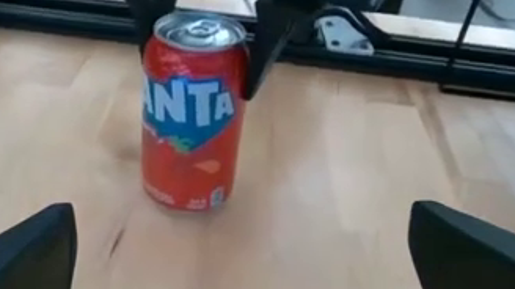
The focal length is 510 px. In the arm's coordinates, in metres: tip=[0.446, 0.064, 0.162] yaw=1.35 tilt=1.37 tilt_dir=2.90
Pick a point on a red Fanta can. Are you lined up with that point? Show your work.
Red Fanta can: at (193, 112)
Going straight down, the gripper lands: below the picture
Gap right in the picture ≈ -0.005 m
Gap up in the picture ≈ 0.181 m
Picture right, in the arm's axes = (cos(yaw), sin(yaw)) = (cos(1.35), sin(1.35)) = (0.219, 0.976)
Picture up, in the arm's axes = (-sin(yaw), cos(yaw)) = (-0.976, 0.219)
Move = gap right × picture right + gap up × picture up = -0.005 × (0.219, 0.976) + 0.181 × (-0.976, 0.219) = (-0.178, 0.035) m
New position = tip + move = (0.446, 0.064) + (-0.178, 0.035) = (0.268, 0.099) m
Distance to move = √((-0.178)² + 0.035²) = 0.181 m
Lined up (within 0.02 m)? 0.181 ≥ 0.02, so no
